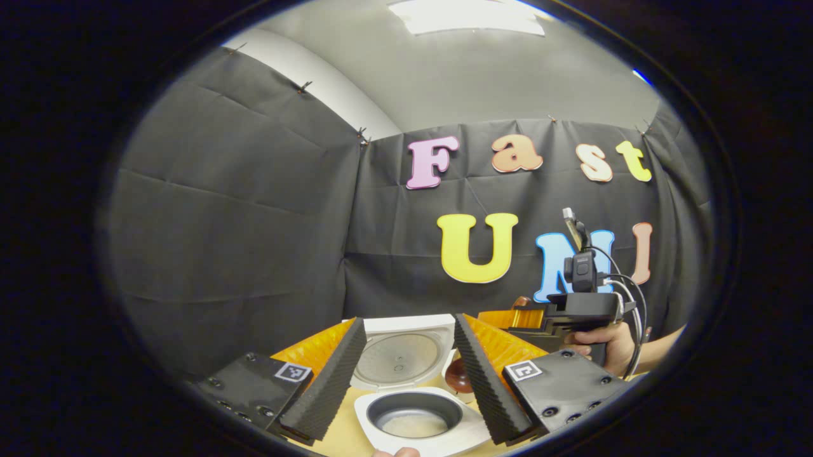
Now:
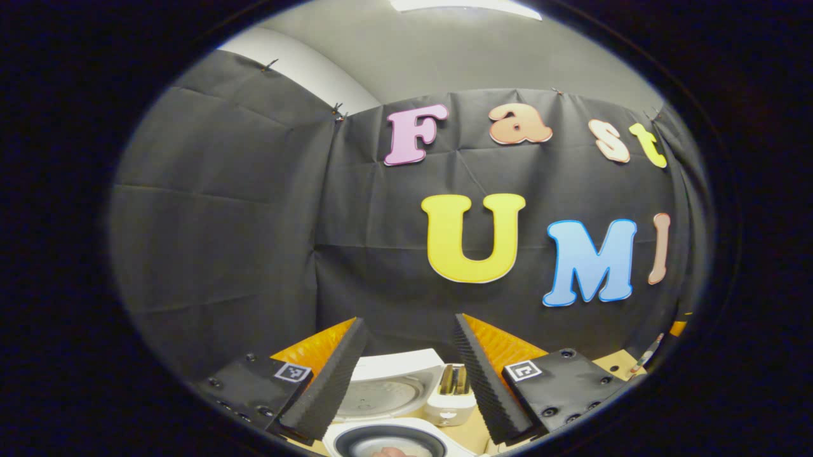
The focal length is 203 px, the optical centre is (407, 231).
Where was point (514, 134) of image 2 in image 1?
[511, 163]
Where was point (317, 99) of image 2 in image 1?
[345, 124]
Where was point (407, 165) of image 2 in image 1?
[425, 189]
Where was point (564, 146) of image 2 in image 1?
[552, 171]
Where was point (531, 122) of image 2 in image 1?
[526, 151]
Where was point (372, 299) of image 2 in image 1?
[394, 298]
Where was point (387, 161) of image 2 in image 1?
[409, 185]
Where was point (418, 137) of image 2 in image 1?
[434, 165]
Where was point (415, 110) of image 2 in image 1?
[431, 141]
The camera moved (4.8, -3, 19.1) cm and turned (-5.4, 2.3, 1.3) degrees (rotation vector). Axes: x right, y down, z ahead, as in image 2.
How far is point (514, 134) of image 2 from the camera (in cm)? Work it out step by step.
In image 1: (511, 163)
Lens distortion: too large to triangulate
Estimated depth ~ 63.2 cm
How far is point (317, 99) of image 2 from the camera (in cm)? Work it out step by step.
In image 1: (345, 124)
Lens distortion: too large to triangulate
Estimated depth ~ 83.0 cm
